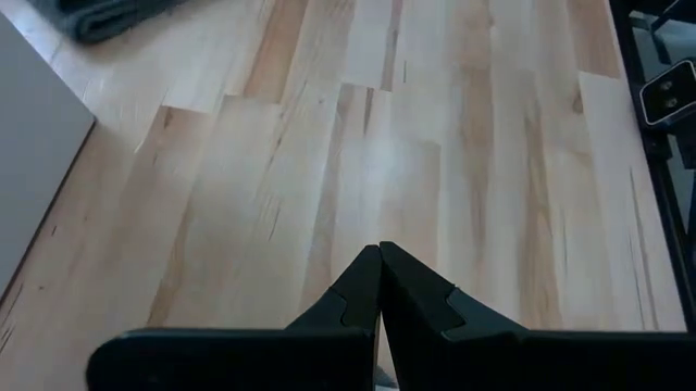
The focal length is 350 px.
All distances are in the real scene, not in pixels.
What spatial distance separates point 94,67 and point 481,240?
12.55 inches

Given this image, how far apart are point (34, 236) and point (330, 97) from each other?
0.719ft

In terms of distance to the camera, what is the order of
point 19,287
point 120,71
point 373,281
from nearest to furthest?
point 373,281
point 19,287
point 120,71

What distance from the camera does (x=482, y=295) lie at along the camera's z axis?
0.238 meters

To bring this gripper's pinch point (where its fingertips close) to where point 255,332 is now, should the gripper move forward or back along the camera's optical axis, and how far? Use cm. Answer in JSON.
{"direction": "back", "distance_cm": 7.5}

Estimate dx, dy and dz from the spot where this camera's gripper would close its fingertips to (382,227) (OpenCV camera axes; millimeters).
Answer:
(12, 1, 138)

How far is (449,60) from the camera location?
317mm

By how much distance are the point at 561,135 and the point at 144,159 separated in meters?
0.332

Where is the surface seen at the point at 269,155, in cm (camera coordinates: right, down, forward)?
(-5.9, -3.1, 25.8)

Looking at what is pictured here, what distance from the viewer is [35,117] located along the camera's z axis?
7.91 inches

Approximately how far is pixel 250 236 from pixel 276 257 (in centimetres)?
2.3

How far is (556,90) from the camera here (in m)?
0.320

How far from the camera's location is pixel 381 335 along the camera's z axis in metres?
0.220

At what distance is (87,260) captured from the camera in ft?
0.706

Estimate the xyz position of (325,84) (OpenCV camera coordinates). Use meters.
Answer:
(-0.020, -0.094, 0.289)

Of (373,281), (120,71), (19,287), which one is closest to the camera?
(373,281)

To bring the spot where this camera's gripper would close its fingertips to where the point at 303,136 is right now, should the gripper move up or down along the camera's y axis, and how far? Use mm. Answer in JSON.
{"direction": "up", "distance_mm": 66}

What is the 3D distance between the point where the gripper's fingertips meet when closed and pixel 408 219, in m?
0.146

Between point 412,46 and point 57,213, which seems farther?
point 412,46

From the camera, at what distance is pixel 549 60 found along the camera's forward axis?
1.095ft

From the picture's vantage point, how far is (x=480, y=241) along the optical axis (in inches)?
9.97

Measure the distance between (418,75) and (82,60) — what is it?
26.8 centimetres

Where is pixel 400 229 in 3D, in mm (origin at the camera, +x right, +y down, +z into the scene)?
(35, 22, 249)

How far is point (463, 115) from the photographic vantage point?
295mm

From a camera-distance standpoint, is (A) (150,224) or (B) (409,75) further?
(B) (409,75)

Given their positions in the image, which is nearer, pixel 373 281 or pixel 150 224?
pixel 373 281

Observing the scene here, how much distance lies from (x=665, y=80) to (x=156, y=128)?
416 millimetres
